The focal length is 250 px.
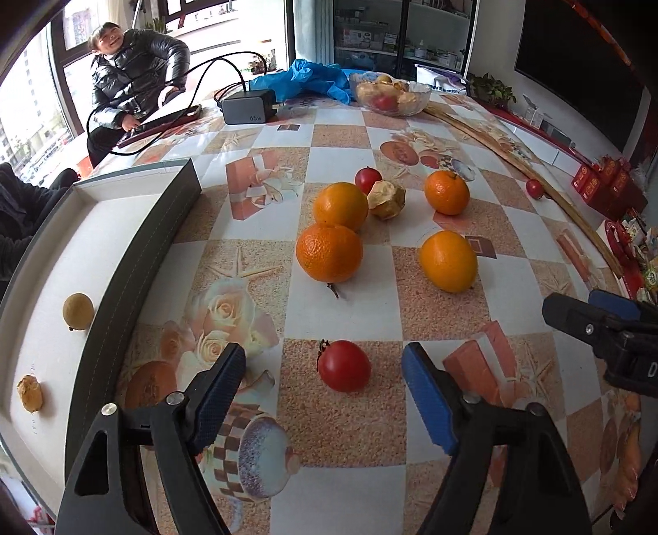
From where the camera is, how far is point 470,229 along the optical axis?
172mm

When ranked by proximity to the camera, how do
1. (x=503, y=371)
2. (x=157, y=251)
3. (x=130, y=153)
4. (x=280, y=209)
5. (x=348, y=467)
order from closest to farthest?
(x=348, y=467) → (x=503, y=371) → (x=157, y=251) → (x=280, y=209) → (x=130, y=153)

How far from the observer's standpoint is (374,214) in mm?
167

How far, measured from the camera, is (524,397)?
10.3cm

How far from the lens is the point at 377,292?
142mm

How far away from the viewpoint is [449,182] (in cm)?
15.9

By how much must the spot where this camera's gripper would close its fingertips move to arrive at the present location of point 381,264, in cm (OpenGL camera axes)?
(3.6, 4.5, -2.2)

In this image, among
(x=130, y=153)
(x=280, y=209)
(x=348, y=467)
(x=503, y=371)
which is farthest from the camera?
(x=130, y=153)

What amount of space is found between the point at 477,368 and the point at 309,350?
94 millimetres

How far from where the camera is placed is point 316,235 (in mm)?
125

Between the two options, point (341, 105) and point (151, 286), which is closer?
point (151, 286)

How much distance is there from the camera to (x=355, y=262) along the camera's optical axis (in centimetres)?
13.1

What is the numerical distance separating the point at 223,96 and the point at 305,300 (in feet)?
1.557

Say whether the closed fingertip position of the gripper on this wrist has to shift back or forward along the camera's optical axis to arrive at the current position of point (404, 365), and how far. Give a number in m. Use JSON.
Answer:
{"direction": "back", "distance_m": 0.020}

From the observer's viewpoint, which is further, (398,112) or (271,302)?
(398,112)

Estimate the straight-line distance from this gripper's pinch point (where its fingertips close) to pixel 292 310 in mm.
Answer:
26

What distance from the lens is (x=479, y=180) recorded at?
0.695 ft

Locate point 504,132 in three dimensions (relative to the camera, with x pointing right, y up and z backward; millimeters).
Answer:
(322, 264, -303)

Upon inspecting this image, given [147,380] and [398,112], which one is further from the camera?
[398,112]

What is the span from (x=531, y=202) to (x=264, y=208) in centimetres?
28.3

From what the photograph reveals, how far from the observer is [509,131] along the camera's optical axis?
30.9 cm

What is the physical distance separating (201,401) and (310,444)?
0.058m

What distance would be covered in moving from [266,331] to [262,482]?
78mm

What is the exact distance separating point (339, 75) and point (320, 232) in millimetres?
378

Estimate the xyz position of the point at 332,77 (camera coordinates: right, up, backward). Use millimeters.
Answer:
(17, 334, -318)

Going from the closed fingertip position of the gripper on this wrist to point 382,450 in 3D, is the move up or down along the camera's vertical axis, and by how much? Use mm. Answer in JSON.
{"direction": "down", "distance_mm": 44}

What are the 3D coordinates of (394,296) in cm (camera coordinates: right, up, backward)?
(4.1, -0.9, -14.1)
